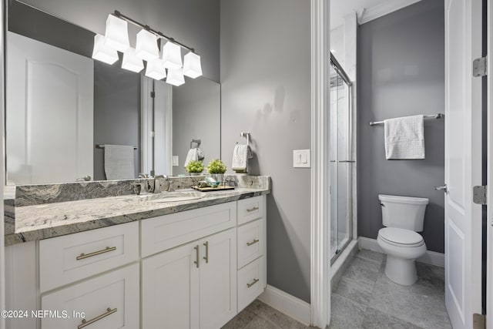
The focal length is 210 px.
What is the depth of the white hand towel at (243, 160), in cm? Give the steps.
Edge pixels: (242, 144), (242, 173)
Physical size ≈ 23.4 cm
Apparent size = 173 - 144 = 29 px
Depth = focal length · physical size / apparent size = 210 · 23.4 / 29 = 169.4 cm
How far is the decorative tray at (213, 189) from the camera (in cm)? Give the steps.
Edge pixels: (191, 188), (234, 188)
Physical size ≈ 33.5 cm
Apparent size = 234 - 191 = 43 px
Depth = focal length · physical size / apparent size = 210 · 33.5 / 43 = 163.6 cm
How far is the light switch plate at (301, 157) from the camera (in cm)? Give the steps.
Edge pixels: (301, 149), (301, 167)
Physical size ≈ 12.8 cm
Apparent size = 167 - 149 = 18 px
Depth = focal length · physical size / apparent size = 210 · 12.8 / 18 = 149.3 cm
